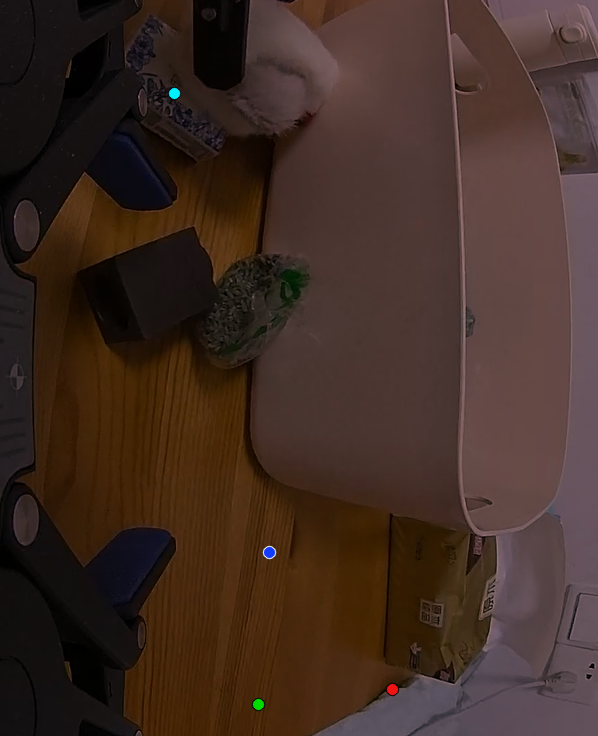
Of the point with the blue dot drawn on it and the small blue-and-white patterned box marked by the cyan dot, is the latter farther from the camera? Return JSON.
{"result": false}
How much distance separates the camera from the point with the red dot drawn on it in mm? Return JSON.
{"result_mm": 358}
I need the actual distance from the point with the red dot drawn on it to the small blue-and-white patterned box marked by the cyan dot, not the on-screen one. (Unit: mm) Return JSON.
{"result_mm": 449}
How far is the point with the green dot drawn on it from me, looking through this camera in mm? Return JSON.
{"result_mm": 252}
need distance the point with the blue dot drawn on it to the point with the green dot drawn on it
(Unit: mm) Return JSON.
{"result_mm": 104}
